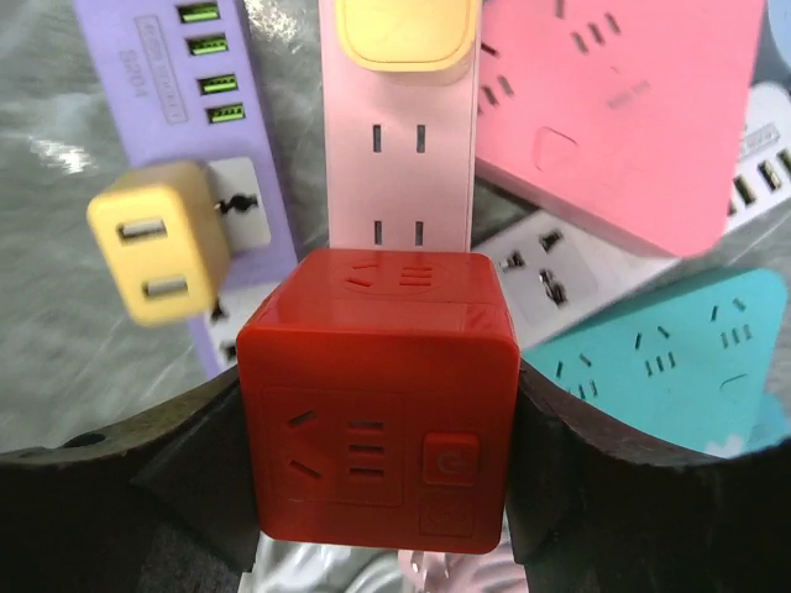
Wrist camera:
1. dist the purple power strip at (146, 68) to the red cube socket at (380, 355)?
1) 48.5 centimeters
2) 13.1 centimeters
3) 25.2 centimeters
2
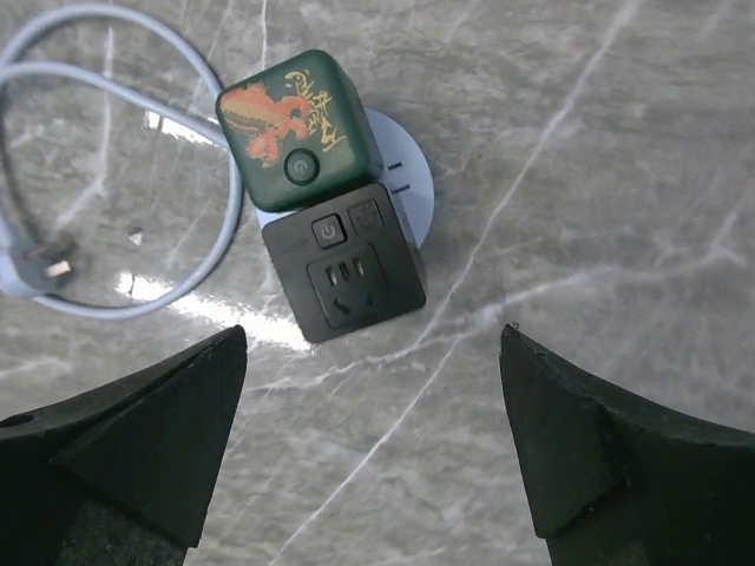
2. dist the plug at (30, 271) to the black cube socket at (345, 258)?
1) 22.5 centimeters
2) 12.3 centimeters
1
